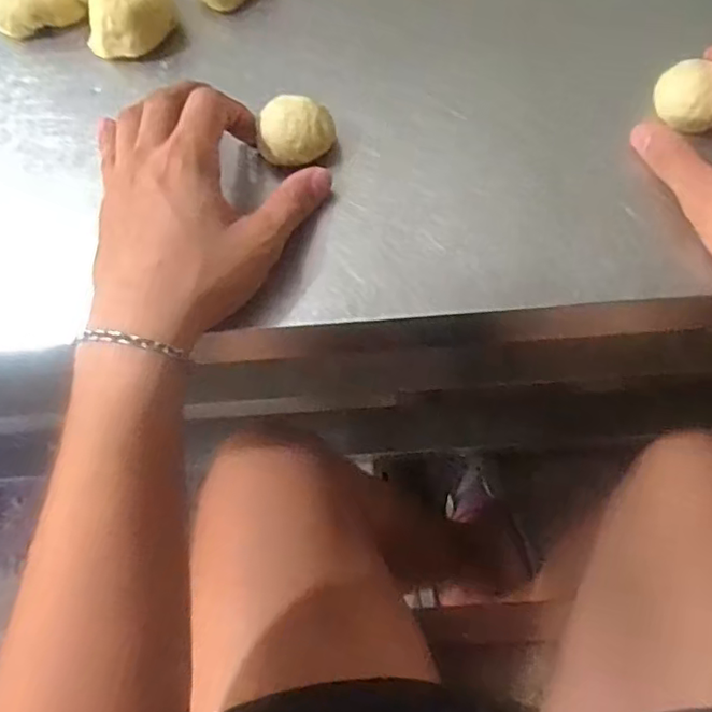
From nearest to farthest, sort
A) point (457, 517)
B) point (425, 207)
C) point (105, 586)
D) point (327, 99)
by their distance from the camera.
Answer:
point (105, 586) → point (425, 207) → point (327, 99) → point (457, 517)

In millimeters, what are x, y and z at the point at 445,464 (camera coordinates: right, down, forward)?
(147, 172, 1065)

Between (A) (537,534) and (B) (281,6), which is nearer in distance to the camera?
(B) (281,6)

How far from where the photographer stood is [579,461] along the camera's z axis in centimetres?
101.6

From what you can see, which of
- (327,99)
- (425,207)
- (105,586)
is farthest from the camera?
(327,99)

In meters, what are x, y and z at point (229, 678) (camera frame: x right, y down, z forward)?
(-0.087, 0.227, 0.495)

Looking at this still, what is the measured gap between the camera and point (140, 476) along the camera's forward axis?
13.73 inches

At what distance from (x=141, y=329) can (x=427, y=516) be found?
2.447 ft

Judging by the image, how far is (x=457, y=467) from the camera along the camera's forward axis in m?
1.053

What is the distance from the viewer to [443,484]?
3.388 feet

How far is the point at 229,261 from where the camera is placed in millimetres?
354

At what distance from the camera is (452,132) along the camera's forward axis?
41.6cm

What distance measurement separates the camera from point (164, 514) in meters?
0.361

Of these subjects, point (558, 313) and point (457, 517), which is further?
point (457, 517)

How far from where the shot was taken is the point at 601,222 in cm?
36.7

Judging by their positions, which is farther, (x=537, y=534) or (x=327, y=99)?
(x=537, y=534)

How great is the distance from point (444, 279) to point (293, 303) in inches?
3.39

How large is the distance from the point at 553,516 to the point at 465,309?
76.1 centimetres

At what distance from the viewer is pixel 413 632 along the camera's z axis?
1.809 ft

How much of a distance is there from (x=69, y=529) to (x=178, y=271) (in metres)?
0.137

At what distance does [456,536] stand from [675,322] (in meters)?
0.610

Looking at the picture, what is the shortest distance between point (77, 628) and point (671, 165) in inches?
15.33

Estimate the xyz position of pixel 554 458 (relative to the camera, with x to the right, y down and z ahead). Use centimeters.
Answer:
(31.6, 16.3, 103.1)
